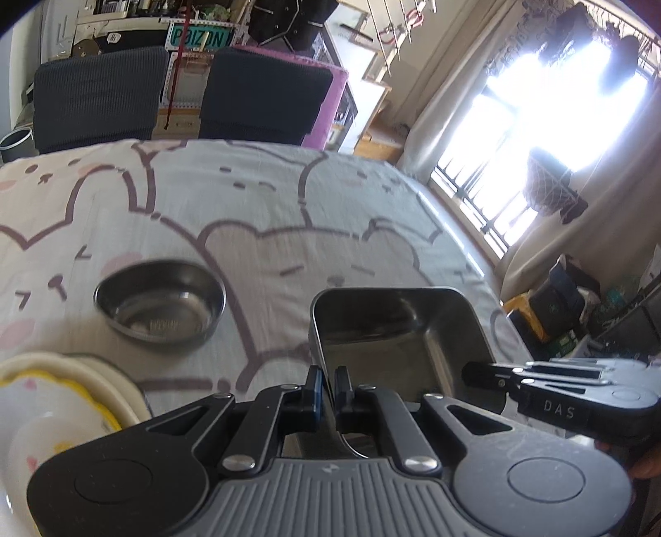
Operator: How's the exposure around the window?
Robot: Blown out by bright daylight
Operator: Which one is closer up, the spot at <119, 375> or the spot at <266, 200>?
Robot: spot at <119, 375>
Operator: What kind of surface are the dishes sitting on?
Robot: A table with a cartoon-print cloth
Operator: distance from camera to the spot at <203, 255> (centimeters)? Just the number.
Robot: 32.2
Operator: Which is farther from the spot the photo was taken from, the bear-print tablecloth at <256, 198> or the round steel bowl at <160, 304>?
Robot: bear-print tablecloth
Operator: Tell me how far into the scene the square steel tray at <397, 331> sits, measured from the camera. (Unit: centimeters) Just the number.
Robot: 22.5
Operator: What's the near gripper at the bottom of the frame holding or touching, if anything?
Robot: Its fingertips are at the near side of the square metal container, but I can't tell whether they're gripping it.
